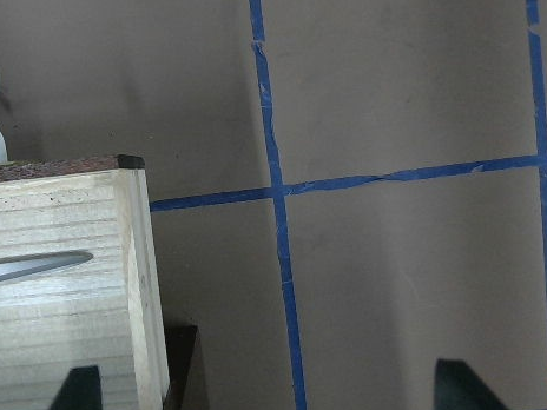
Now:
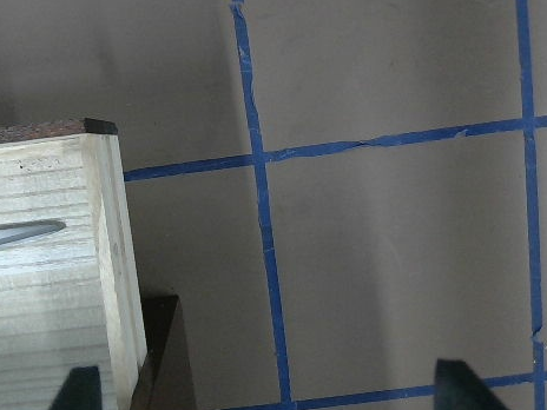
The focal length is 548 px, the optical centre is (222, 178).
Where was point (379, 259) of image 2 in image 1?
[396, 292]
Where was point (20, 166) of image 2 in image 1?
[50, 198]
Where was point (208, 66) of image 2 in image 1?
[229, 102]
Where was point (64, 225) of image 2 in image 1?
[91, 256]
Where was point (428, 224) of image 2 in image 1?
[445, 258]
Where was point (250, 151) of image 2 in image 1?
[270, 184]
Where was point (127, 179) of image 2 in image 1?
[151, 211]
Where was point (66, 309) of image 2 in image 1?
[91, 338]
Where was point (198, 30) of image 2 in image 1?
[221, 67]
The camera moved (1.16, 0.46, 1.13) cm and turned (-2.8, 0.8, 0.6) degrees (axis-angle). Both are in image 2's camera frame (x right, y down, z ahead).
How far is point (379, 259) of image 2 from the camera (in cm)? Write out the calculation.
Match in image 1: (396, 292)
Lens distortion: small
Corrected for the turn = (396, 292) rotated by (2.8, -0.8, -0.6) degrees = (387, 262)
Shift in x = 387 − 379 = 8 px, too small to triangulate
Depth by eye ≈ 49.8 cm
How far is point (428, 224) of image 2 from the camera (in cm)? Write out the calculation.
Match in image 1: (445, 258)
Lens distortion: small
Corrected for the turn = (445, 258) rotated by (2.8, -0.8, -0.6) degrees = (436, 228)
Shift in x = 436 − 428 = 8 px, too small to triangulate
Depth by eye ≈ 49.3 cm
